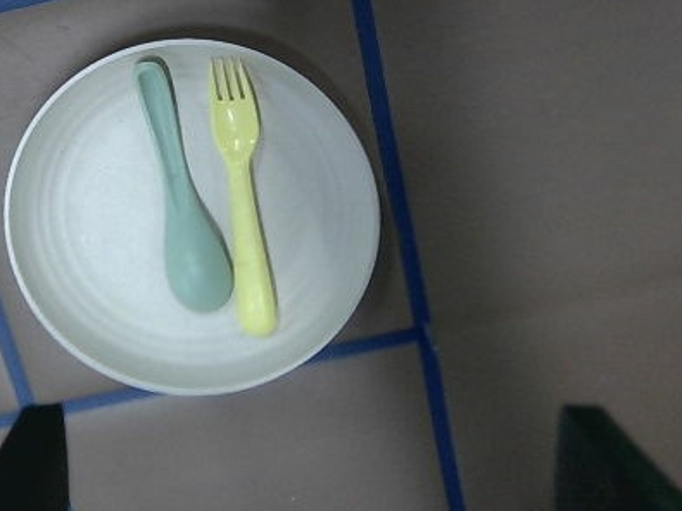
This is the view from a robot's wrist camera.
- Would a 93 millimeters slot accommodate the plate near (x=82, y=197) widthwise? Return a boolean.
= False
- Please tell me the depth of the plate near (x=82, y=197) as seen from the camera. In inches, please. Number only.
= 18.1
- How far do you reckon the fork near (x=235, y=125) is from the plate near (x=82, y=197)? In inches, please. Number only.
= 3.9
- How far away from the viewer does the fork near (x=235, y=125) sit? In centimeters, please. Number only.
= 43.6
